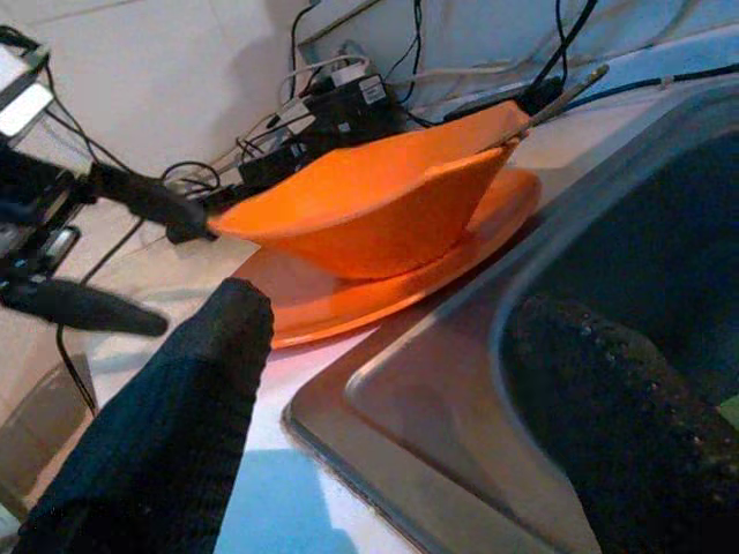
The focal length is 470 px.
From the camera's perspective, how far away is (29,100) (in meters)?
0.191

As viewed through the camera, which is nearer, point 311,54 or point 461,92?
point 461,92

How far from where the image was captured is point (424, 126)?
0.655 metres

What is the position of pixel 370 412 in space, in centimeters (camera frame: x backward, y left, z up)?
(-18.3, 0.0, -5.5)

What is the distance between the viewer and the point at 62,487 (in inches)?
2.16

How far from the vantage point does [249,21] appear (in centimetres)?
78.9

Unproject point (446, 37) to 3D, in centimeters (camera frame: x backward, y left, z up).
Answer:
(-59.9, -10.1, 30.7)

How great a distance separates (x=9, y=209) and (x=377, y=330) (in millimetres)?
179

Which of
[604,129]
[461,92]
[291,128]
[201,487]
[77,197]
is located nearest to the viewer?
[201,487]

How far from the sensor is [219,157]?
79.3cm

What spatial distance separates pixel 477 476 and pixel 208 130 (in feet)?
2.525

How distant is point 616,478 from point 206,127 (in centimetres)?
82.1

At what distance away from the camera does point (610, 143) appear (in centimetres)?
36.3

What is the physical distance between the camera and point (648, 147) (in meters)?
0.329

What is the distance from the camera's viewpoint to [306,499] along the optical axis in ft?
0.519

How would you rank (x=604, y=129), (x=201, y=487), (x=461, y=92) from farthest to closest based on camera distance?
(x=461, y=92), (x=604, y=129), (x=201, y=487)

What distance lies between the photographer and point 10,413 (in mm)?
738

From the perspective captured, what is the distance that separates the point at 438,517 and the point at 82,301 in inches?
7.56

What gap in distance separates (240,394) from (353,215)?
142mm

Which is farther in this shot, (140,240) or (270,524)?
(140,240)

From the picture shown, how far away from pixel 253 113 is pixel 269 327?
791mm

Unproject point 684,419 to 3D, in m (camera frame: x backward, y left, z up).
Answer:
(-0.061, -0.042, -0.020)

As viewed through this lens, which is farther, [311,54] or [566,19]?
[311,54]
